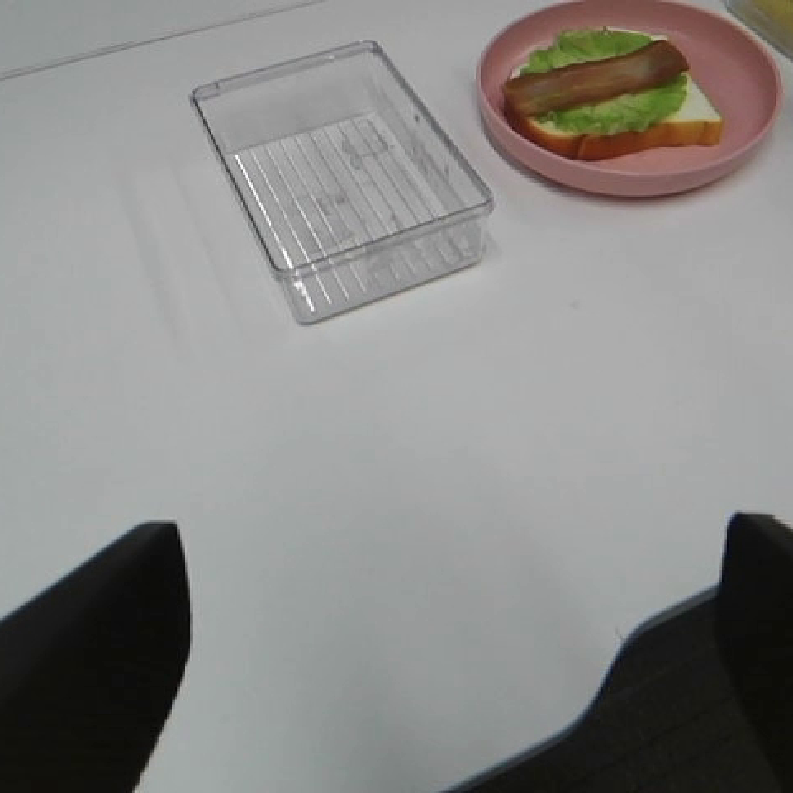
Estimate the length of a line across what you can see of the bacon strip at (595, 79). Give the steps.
Physical size ~ 12.7 cm
Edges: (507, 102), (683, 57)
Size in the image = sqrt((683 - 507)**2 + (102 - 57)**2) = 182 px
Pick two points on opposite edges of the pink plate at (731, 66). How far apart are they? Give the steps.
Physical size ~ 20.2 cm
Edges: (479, 98), (780, 98)
Size in the image = 780 - 479 = 301 px
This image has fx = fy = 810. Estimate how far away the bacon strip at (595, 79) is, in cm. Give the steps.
Distance from the camera = focal length * physical size / size in the image = 810 * 12.7 / 182 = 56.5 cm
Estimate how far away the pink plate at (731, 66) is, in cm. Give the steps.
Distance from the camera = focal length * physical size / size in the image = 810 * 20.2 / 301 = 54.4 cm
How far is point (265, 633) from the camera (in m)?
0.364
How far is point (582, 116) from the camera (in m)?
0.550
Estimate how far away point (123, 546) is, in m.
0.106
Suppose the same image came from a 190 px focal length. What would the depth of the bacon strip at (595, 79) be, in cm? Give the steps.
Distance from the camera = focal length * physical size / size in the image = 190 * 12.7 / 182 = 13.3 cm
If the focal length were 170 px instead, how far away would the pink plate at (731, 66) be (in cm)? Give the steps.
Distance from the camera = focal length * physical size / size in the image = 170 * 20.2 / 301 = 11.4 cm
